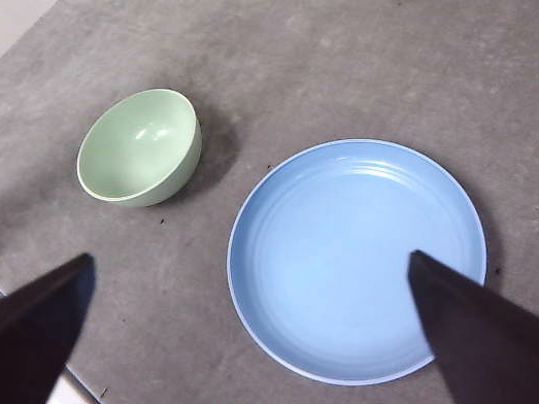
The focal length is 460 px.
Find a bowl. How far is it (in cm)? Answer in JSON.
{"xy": [141, 145], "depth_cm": 54.3}
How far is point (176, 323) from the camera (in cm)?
40.8
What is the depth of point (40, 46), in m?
0.742
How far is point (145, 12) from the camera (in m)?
0.692
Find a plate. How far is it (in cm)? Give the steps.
Position in the image: (358, 260)
Edge pixels: (282, 364), (423, 155)
Size in the image = sqrt((423 - 282)^2 + (364 - 155)^2) = 252 px
True size: about 20.0 cm
Depth = focal length * true size / size in the image = 460 * 20.0 / 252 = 36.5 cm
